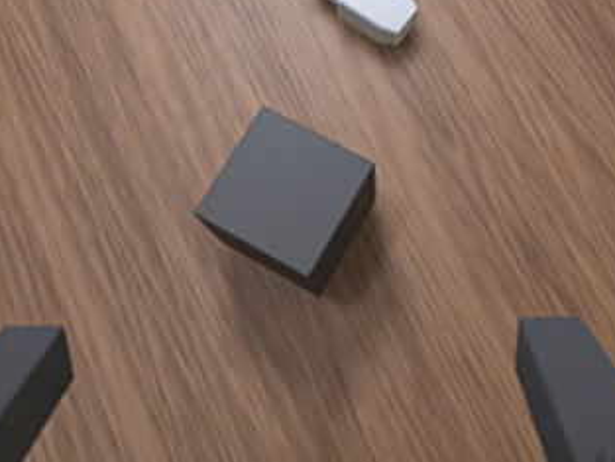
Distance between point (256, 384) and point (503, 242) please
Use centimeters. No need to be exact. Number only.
9

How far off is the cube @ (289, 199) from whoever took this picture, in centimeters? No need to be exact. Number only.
20

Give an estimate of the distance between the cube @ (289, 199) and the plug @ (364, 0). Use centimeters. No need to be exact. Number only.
9

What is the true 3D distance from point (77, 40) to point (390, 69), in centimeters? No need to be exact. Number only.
11

